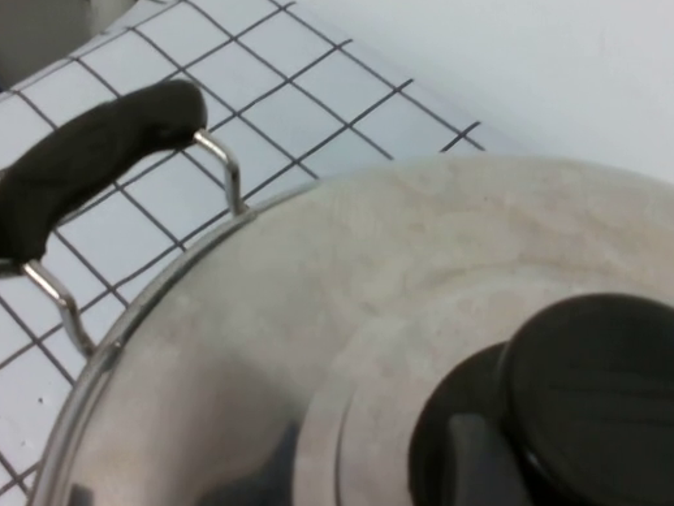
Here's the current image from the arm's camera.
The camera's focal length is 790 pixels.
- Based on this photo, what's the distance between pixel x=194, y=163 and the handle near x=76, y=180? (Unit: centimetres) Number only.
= 23.6
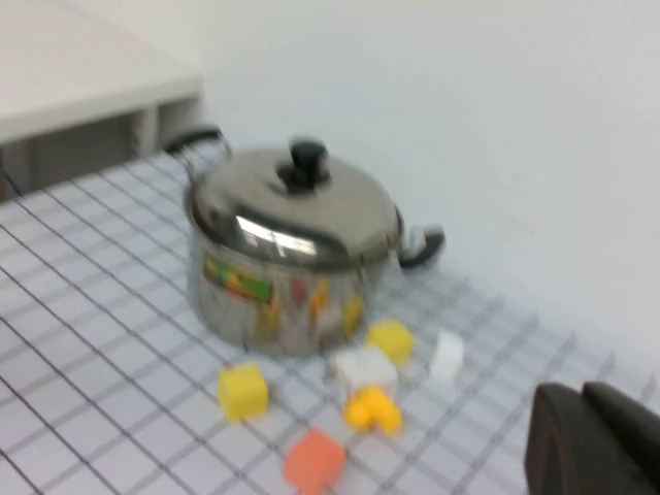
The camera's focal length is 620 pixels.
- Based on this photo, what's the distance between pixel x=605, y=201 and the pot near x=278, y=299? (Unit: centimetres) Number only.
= 38.5
